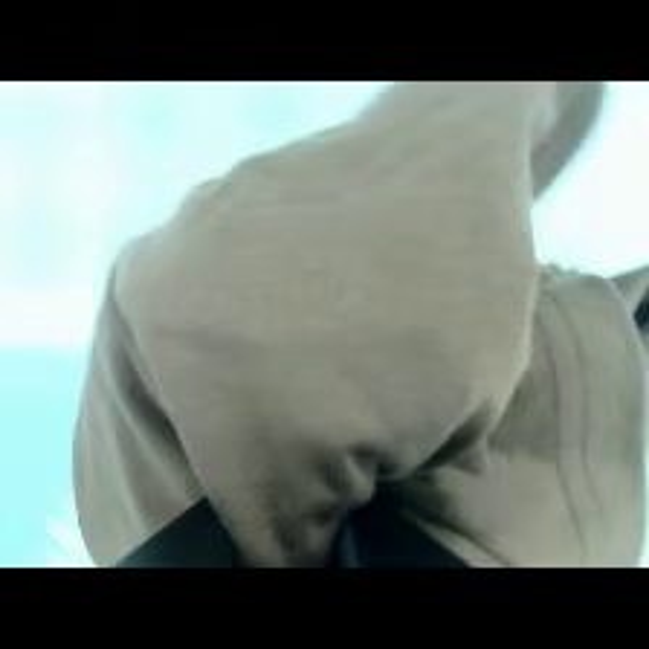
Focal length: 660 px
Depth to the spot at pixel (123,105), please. 43.0 centimetres.
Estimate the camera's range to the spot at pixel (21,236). 44.5 centimetres.
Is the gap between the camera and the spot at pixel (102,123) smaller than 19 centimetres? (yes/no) No.
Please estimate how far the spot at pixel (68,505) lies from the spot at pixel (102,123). 25.1 centimetres.
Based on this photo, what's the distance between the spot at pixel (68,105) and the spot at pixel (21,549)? 29.2 centimetres.
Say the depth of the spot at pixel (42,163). 44.2 centimetres.
